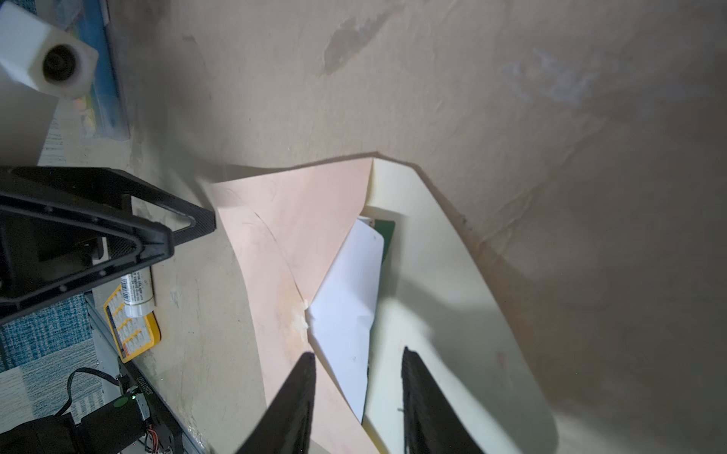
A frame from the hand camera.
- Work out how far the letter at (350,290) is from the camera's viewpoint.
1. 0.058m 2. 0.027m 3. 0.125m
- 3
- Work out how far the spot at (506,106) is from the camera's viewpoint.
1. 0.081m 2. 0.039m
- 1
- Work out how far the peach-pink envelope at (290,220) is from the camera's viewpoint.
1. 0.140m 2. 0.071m
- 1
- Work out how far the spot at (160,38) is from the camera's viewpoint.
1. 0.342m 2. 0.189m
- 2
